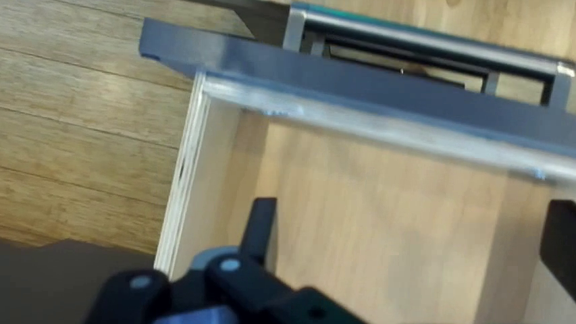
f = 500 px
Q1. If you measured straight from the spot at pixel [132, 44] to the spot at pixel [45, 61] with a ruler, what would you get?
A1. 0.2m.

Q2. What is the depth value of the spot at pixel [132, 44]?
A2. 1.2m.

Q3. The spot at pixel [55, 113] or the spot at pixel [129, 306]: which one is farther away from the camera?
A3. The spot at pixel [55, 113].

Q4. The spot at pixel [5, 252] and the spot at pixel [86, 44]: which of them is farther from the lens?
A4. The spot at pixel [86, 44].

Q5. please estimate depth for the spot at pixel [80, 10]
A5. 1.2m.

Q6. Range to the spot at pixel [45, 61]?
A6. 1.3m.

